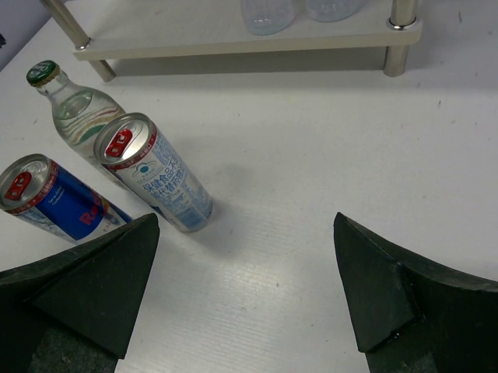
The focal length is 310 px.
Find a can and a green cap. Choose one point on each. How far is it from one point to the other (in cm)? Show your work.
Can: pixel (40, 193), depth ≈ 23.3 cm
Green cap: pixel (43, 71), depth ≈ 25.1 cm
Gap in the image plane ≈ 10.1 cm
Depth gap = 25.1 − 23.3 = 1.8 cm
Straight-line distance = √(gap in the image plane² + depth gap²) = √(10.1² + 1.8²) = 10.3 cm
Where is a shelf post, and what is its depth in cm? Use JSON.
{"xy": [71, 22], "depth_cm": 45.0}
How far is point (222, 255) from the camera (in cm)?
31.1
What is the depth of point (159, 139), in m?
0.24
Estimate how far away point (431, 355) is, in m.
0.07
